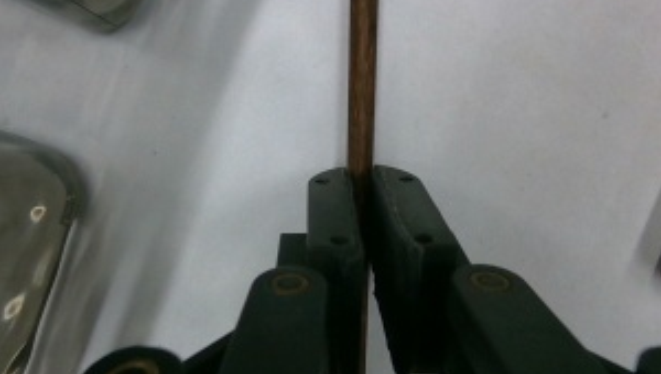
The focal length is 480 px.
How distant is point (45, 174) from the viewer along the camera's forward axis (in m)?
0.095

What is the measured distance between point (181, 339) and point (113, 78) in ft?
0.206

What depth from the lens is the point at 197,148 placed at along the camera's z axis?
0.109 m

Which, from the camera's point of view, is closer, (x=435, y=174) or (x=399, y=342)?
(x=399, y=342)

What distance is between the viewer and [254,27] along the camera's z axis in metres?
0.107

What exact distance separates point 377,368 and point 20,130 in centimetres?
9.8

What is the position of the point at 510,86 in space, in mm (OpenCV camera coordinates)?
(41, -23, 109)

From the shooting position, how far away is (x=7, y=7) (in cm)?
10.5

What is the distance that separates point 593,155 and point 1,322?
0.427ft

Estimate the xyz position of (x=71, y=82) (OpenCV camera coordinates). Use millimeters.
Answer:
(-59, -24, 107)

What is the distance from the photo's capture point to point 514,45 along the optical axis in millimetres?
108

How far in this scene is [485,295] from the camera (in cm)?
6.5

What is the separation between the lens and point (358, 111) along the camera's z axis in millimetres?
108

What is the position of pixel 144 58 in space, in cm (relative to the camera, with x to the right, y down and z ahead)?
(-4.2, -2.9, 10.7)

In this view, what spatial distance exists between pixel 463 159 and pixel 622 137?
0.037 meters

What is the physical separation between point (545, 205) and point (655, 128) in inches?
1.21

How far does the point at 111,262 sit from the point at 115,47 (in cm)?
5.0

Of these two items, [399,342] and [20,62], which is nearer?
[399,342]

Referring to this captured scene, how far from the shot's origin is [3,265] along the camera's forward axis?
8.5 cm

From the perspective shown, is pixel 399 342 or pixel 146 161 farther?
pixel 146 161

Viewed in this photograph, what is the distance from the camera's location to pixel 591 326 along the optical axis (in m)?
0.115
